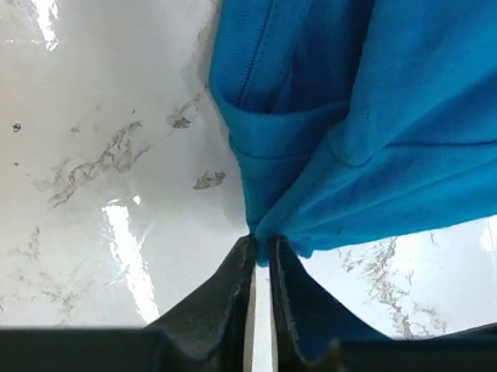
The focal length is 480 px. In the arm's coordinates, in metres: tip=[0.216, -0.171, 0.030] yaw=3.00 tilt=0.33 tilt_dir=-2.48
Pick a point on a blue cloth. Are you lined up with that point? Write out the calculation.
Blue cloth: at (430, 62)
Where the gripper would land: (258, 240)
Error right in the picture: about 0.052 m
Error up in the picture: about 0.053 m
Picture right, in the arm's axes = (cos(yaw), sin(yaw)) = (cos(3.00), sin(3.00)) = (-0.990, 0.141)
Picture up, in the arm's axes = (-sin(yaw), cos(yaw)) = (-0.141, -0.990)
Move = error right * picture right + error up * picture up = 0.052 * (-0.990, 0.141) + 0.053 * (-0.141, -0.990) = (-0.059, -0.045) m
New position = tip + move = (0.216, -0.171) + (-0.059, -0.045) = (0.157, -0.216) m
Distance to move = sqrt((-0.059)^2 + (-0.045)^2) = 0.074 m
Lined up (within 0.02 m)? 0.074 >= 0.02, so no
